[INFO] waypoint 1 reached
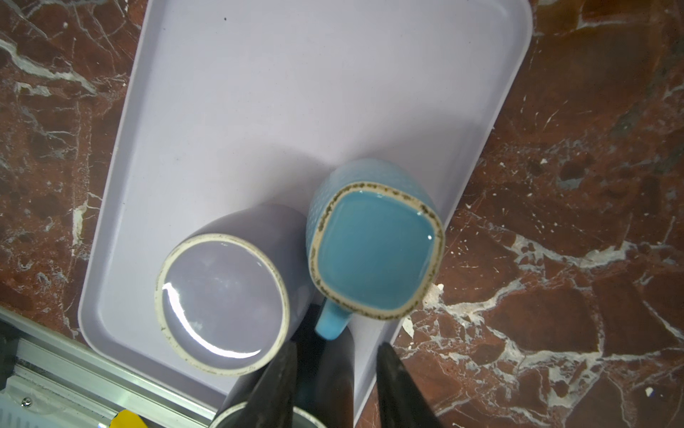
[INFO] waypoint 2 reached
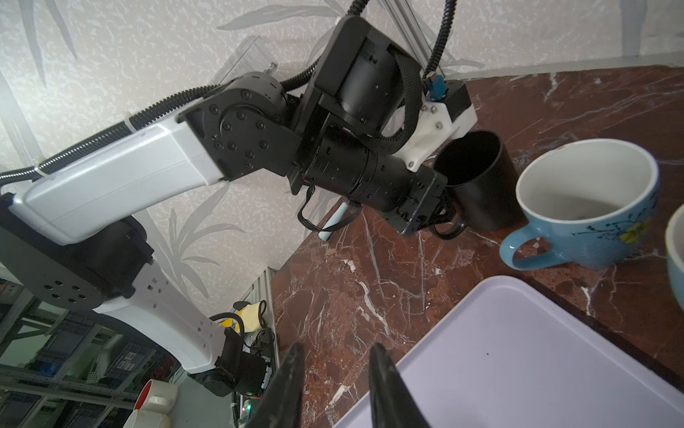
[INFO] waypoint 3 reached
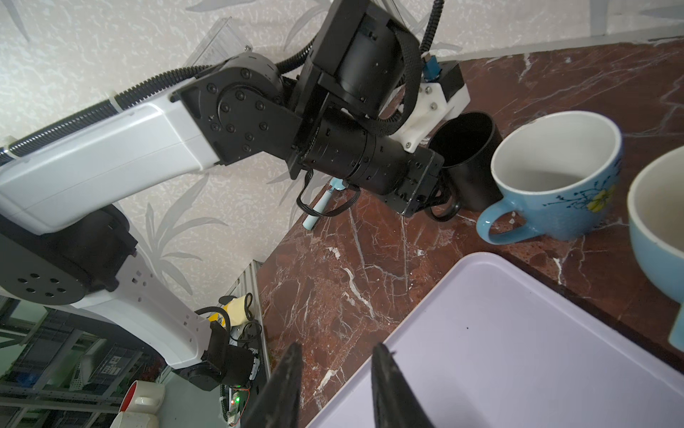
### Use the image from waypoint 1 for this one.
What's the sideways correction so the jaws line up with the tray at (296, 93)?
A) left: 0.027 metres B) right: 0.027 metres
A

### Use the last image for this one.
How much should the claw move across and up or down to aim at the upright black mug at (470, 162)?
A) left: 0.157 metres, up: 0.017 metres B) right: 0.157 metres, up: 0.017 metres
B

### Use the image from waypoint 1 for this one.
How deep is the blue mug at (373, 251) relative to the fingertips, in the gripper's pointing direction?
0.017 metres

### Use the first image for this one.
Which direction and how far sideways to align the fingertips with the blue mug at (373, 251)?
Right: 0.017 metres

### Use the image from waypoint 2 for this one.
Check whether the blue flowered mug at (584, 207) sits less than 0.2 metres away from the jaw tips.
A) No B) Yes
A

